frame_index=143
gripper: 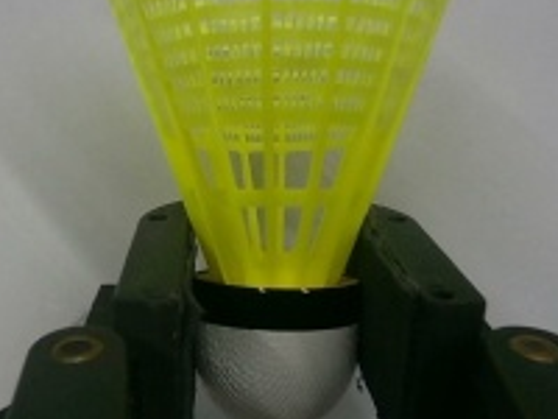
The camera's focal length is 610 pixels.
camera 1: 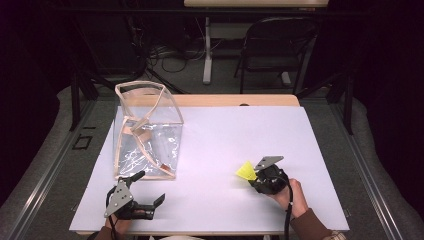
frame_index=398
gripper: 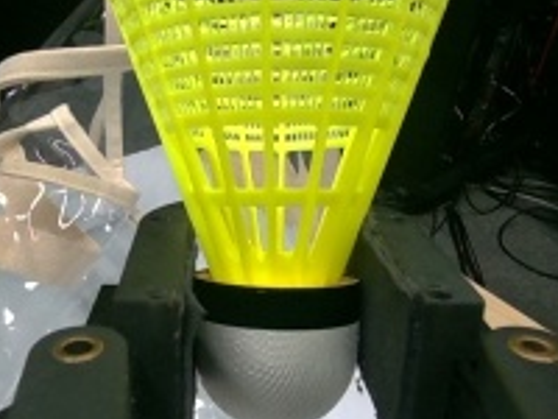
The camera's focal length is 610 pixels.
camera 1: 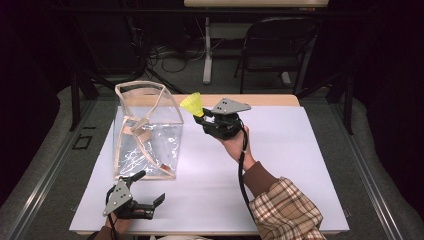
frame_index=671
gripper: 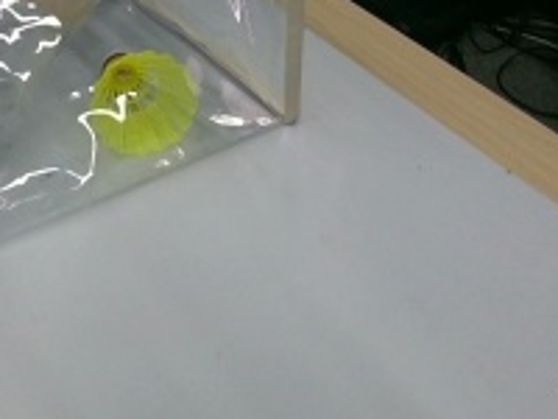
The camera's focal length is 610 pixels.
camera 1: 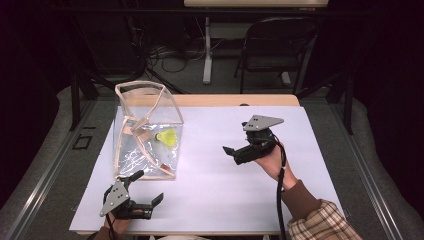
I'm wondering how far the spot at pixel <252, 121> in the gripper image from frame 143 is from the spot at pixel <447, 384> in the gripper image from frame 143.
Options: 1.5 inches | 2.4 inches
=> 1.5 inches
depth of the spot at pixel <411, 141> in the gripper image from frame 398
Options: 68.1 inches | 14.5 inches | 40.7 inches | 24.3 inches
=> 68.1 inches
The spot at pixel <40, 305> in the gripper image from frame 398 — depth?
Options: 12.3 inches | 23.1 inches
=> 12.3 inches
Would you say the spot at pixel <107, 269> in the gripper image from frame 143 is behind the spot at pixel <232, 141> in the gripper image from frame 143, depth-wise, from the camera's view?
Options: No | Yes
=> Yes
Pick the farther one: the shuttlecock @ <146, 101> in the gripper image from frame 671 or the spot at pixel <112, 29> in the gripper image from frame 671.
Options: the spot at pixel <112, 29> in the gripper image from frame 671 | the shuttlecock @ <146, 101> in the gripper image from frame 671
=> the spot at pixel <112, 29> in the gripper image from frame 671
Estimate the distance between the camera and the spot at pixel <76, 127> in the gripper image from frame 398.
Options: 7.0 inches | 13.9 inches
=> 13.9 inches
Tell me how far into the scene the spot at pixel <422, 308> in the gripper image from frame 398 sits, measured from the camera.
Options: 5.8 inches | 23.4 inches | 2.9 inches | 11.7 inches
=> 2.9 inches
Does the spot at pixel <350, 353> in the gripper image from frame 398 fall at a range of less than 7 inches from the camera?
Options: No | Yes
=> Yes
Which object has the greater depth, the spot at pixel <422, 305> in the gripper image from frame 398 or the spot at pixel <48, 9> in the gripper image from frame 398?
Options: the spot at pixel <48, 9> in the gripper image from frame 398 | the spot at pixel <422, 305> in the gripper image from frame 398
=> the spot at pixel <48, 9> in the gripper image from frame 398
